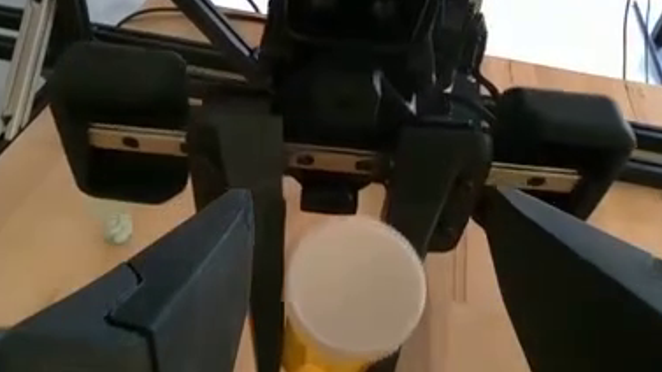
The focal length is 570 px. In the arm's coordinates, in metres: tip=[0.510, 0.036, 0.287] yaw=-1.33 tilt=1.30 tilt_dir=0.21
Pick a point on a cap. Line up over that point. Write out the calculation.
Cap: at (352, 288)
Going straight down, the gripper lands at: (380, 217)
Gap right in the picture ≈ -0.005 m
Gap up in the picture ≈ -0.012 m
Picture right, in the arm's axes = (cos(yaw), sin(yaw)) = (cos(-1.33), sin(-1.33)) = (0.238, -0.971)
Picture up, in the arm's axes = (-sin(yaw), cos(yaw)) = (0.971, 0.238)
Move = gap right * picture right + gap up * picture up = -0.005 * (0.238, -0.971) + (-0.012) * (0.971, 0.238) = (-0.013, 0.002) m
New position = tip + move = (0.510, 0.036) + (-0.013, 0.002) = (0.497, 0.038) m
Length of the move = sqrt((-0.013)^2 + 0.002^2) = 0.013 m
Lined up already (within 0.02 m)? 0.013 < 0.02, so yes
